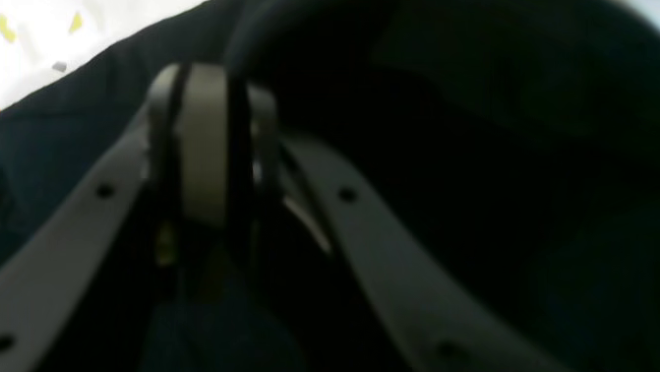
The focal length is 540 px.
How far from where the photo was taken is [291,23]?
0.364 ft

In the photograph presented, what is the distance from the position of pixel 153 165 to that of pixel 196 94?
0.02m

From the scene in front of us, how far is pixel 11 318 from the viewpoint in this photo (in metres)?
0.06

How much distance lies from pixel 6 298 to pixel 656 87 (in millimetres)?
125

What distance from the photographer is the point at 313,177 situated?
0.09 meters

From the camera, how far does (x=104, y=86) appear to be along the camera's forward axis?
16.3 centimetres

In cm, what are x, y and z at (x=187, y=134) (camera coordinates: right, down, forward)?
(-2.5, -0.9, 9.3)

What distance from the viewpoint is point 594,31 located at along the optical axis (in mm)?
121

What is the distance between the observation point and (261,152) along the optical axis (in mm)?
94

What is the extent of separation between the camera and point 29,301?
59 millimetres

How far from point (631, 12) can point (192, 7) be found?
0.11 meters

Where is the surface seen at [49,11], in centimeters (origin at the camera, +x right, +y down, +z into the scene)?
(-10.5, -6.6, 18.3)

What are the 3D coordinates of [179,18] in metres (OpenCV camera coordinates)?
(-0.048, -0.054, 0.165)

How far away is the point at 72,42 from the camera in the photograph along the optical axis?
0.605ft

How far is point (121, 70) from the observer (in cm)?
16.4
